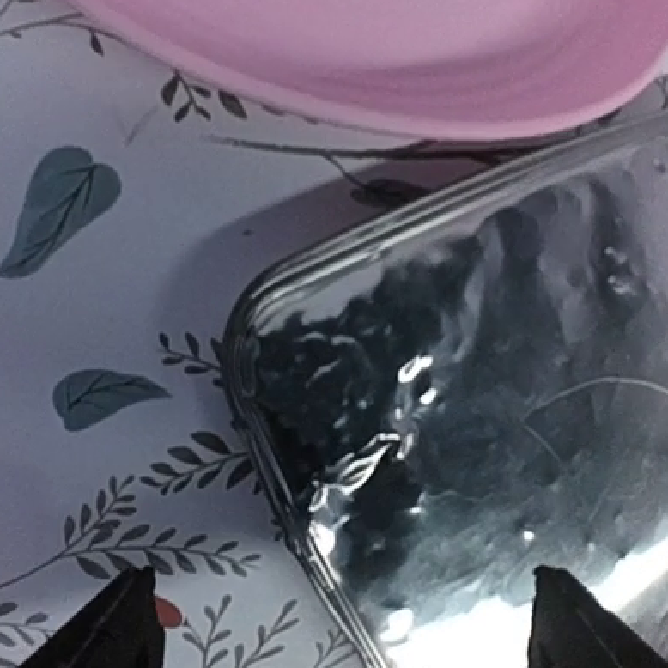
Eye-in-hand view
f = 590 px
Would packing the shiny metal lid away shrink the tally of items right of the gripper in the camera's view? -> yes
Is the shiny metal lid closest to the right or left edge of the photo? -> right
